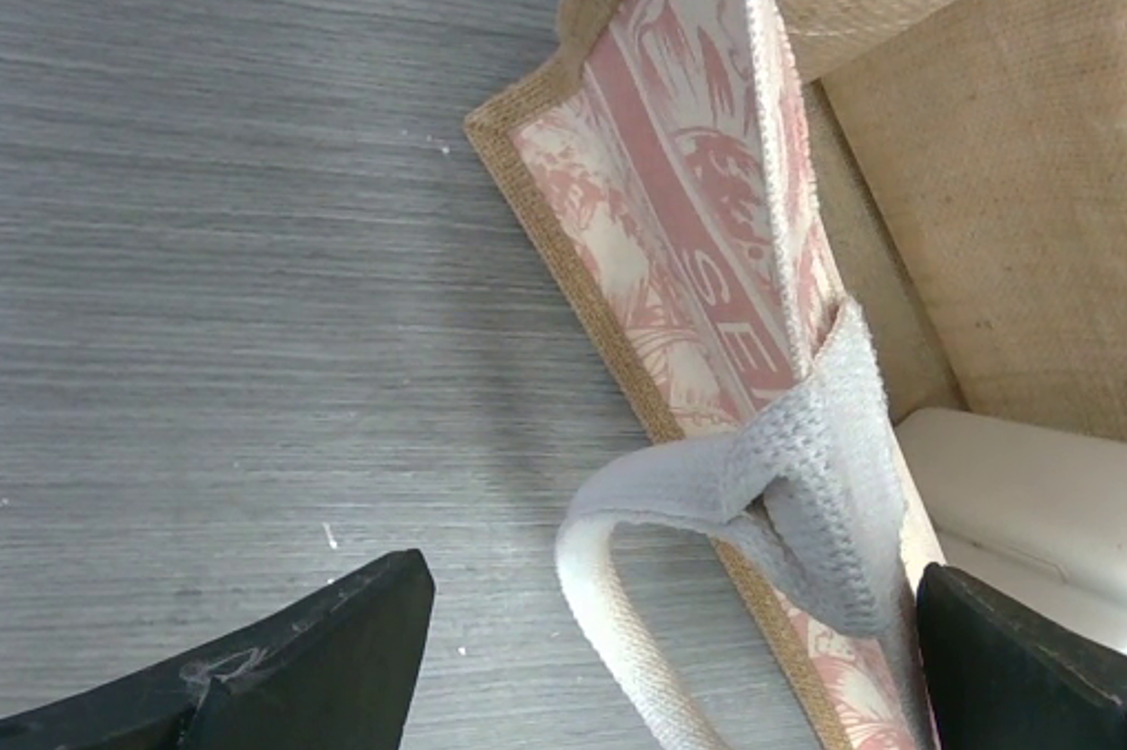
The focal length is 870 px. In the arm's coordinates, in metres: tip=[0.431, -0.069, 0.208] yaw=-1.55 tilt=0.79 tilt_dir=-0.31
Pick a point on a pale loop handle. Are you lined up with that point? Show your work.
Pale loop handle: at (760, 487)
Where the gripper would land if lowered vertically: (516, 447)
Offset right in the image ≈ -0.001 m
Offset up in the image ≈ 0.021 m, after correcting for the viewing angle (in raw pixels, the point is below the landing spot)
Image right, in the arm's axes = (cos(yaw), sin(yaw)) = (cos(-1.55), sin(-1.55)) = (0.021, -1.000)
Image up, in the arm's axes = (-sin(yaw), cos(yaw)) = (1.000, 0.021)
Move = offset right × image right + offset up × image up = -0.001 × (0.021, -1.000) + 0.021 × (1.000, 0.021) = (0.021, 0.001) m
Goal = tip + move = (0.431, -0.069) + (0.021, 0.001) = (0.452, -0.068) m
Length of the move = √(0.021² + 0.001²) = 0.021 m
Lined up (within 0.02 m)? 0.021 ≥ 0.02, so no
